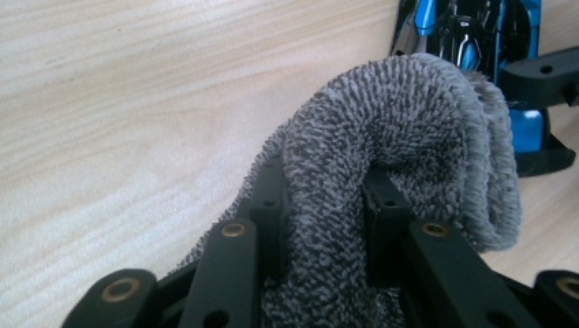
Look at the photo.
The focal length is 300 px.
The real-world distance between the spot at [30, 100] and the folded grey knitted cloth located at [403, 116] is approximately 13.6 centimetres.
The real-world distance between the spot at [312, 32] and the car located at [478, 28] is approximately 7.3 centimetres.
The real-world distance between the spot at [254, 88] and the spot at [529, 36] is approximately 12.6 centimetres.
The real-world distance between the spot at [234, 105] and the spot at [209, 28] is approximately 4.2 centimetres.
Relative to the camera, the folded grey knitted cloth located at [403, 116] sits at a depth of 7.6 centimetres.
The depth of the spot at [529, 36] is 13.3 centimetres.
The picture puts the car located at [478, 28] at a depth of 12.3 centimetres.
Judging by eye, the spot at [30, 100] is 11.4 centimetres from the camera.
